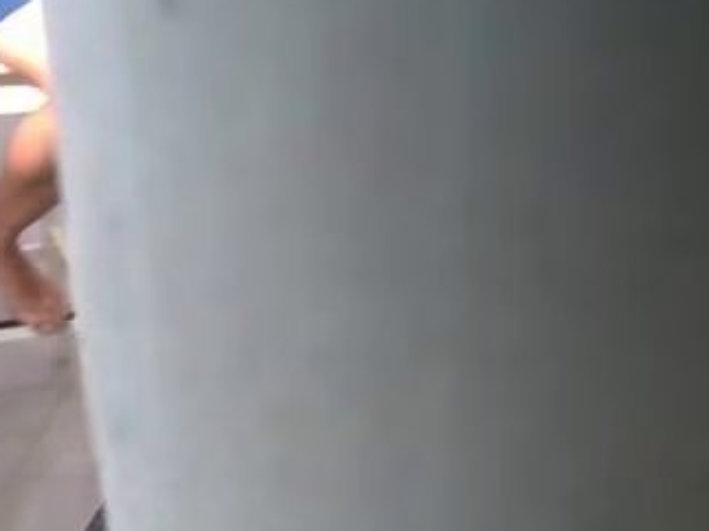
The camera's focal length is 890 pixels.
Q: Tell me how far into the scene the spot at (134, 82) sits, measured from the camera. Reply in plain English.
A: From where the picture was taken, the spot at (134, 82) is about 1.9 inches away.
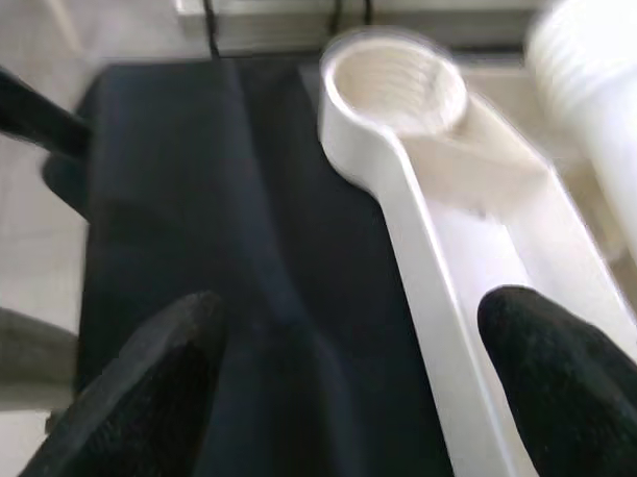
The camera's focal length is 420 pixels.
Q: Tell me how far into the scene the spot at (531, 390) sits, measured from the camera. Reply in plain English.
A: From where the picture was taken, the spot at (531, 390) is about 3.1 inches away.
